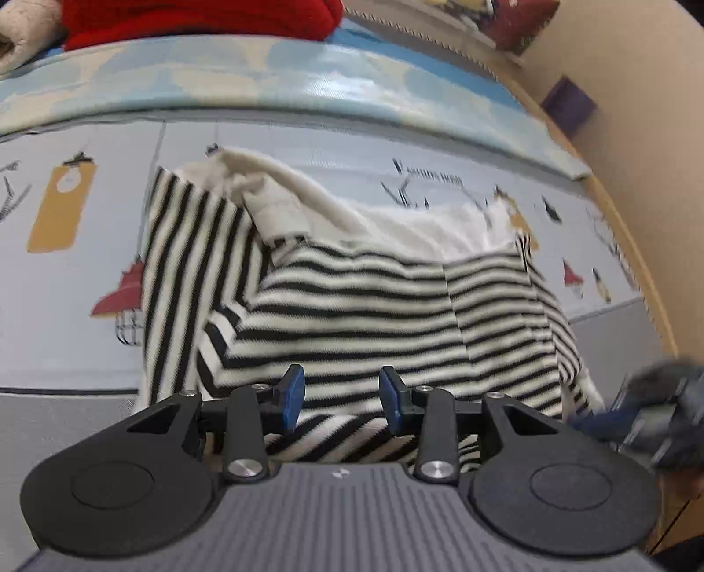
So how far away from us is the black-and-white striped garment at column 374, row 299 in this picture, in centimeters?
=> 24.0 centimeters
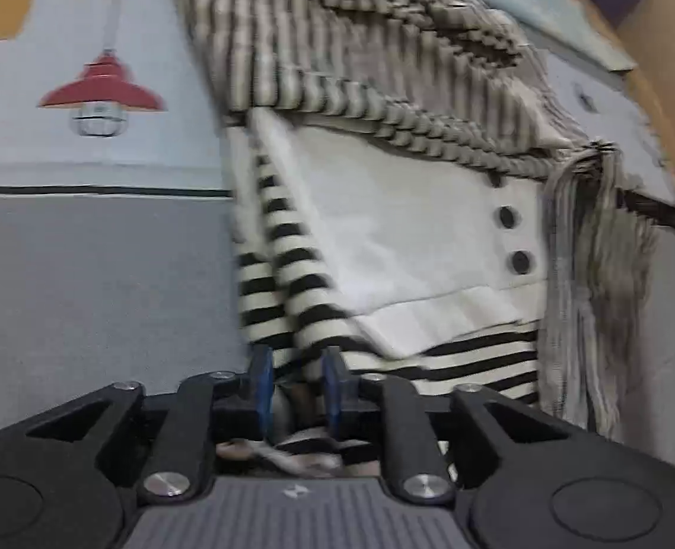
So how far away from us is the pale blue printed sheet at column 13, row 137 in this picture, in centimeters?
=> 20.6 centimeters
